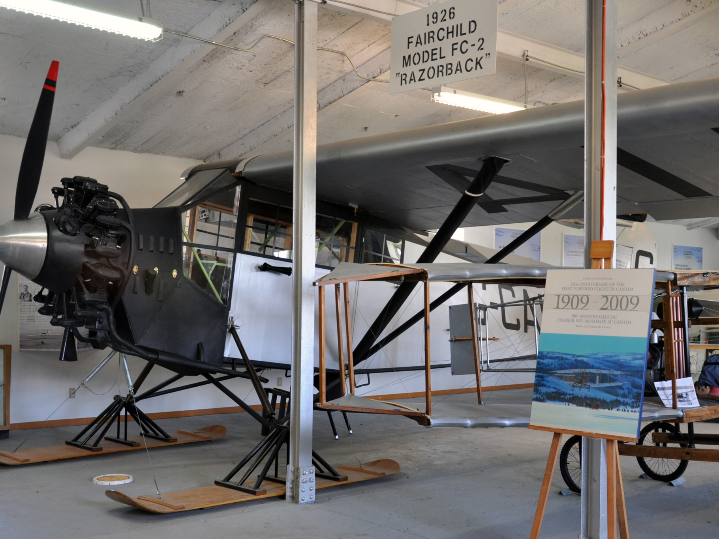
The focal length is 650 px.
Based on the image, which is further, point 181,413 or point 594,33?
point 181,413

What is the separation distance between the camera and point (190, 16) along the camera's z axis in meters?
6.63

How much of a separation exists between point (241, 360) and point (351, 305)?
155 centimetres

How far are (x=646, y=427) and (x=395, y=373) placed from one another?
679 cm

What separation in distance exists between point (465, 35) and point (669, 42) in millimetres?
6338

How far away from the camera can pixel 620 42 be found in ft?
28.2

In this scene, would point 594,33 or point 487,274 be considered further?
point 487,274

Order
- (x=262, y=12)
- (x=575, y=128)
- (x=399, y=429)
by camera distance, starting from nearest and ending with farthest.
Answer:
(x=575, y=128)
(x=262, y=12)
(x=399, y=429)

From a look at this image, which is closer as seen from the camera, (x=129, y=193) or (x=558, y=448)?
(x=558, y=448)

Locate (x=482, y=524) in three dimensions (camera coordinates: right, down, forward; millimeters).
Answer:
(774, 1606, 4090)

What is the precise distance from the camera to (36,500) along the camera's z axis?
15.1ft

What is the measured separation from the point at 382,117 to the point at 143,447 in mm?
5571

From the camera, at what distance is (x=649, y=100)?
440 cm

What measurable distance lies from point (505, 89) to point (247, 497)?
713 centimetres

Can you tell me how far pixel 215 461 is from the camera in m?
6.04

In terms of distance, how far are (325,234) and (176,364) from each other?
2.27m

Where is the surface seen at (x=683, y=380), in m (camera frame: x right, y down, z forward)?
(2.13, 0.73, 4.30)

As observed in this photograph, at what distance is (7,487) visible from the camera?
16.3ft

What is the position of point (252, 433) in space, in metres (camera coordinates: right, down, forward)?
(-1.27, 1.95, 7.70)

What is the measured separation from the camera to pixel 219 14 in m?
6.56

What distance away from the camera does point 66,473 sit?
215 inches

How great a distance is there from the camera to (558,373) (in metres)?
3.12

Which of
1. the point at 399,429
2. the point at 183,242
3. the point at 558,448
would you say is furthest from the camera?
the point at 399,429
